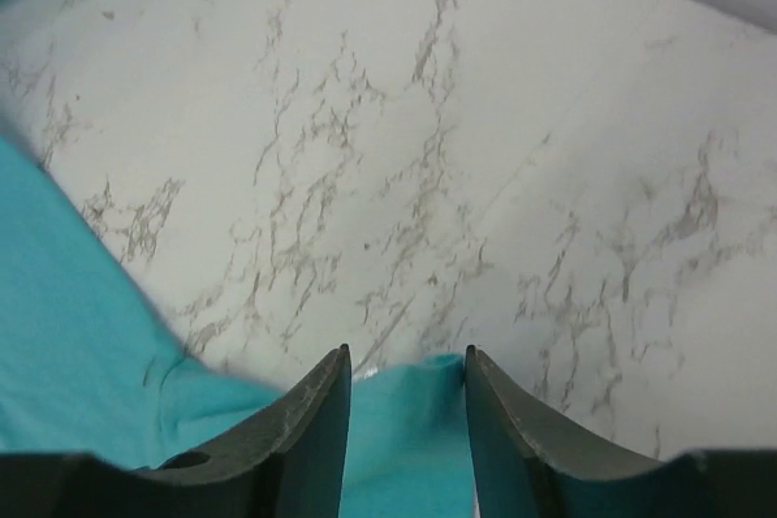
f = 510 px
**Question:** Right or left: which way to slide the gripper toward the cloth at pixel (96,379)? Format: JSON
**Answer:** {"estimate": "left"}

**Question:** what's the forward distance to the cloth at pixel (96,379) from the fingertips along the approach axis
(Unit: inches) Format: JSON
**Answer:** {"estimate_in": 2.2}

